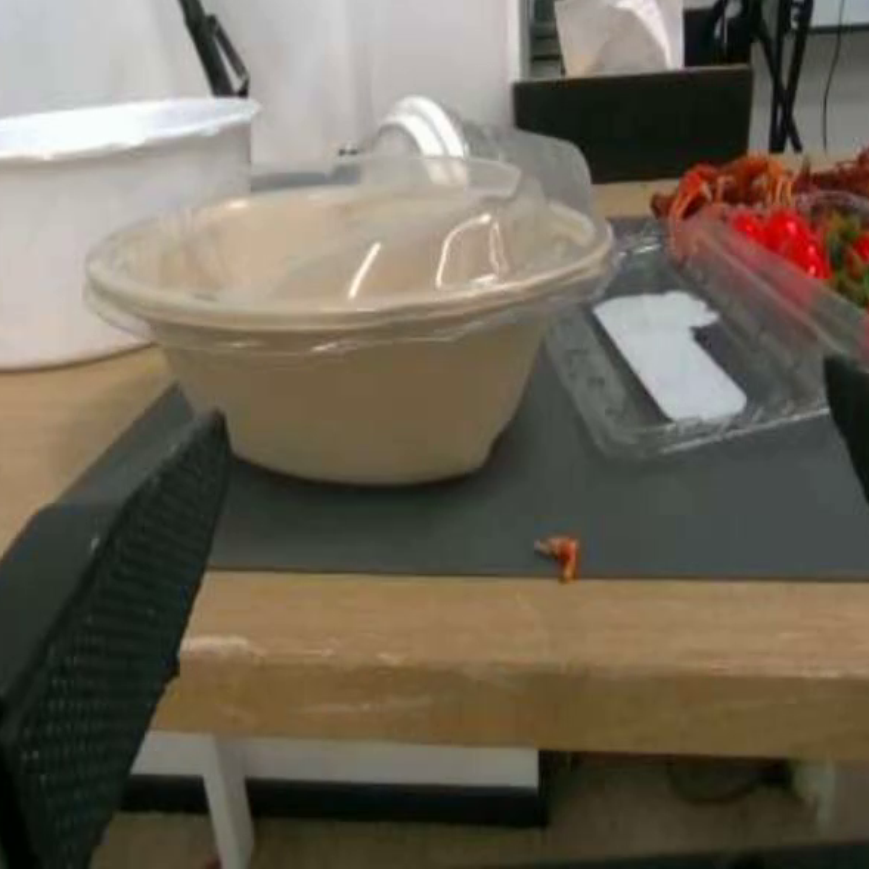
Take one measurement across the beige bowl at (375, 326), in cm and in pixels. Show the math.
Actual size ≈ 14.9 cm
Edges: (178, 379), (610, 264)
Size in pixels = √((610 − 178)² + (379 − 264)²) = 447 px
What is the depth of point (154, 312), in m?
0.22
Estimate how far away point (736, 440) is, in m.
0.27
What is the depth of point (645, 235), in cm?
44.2
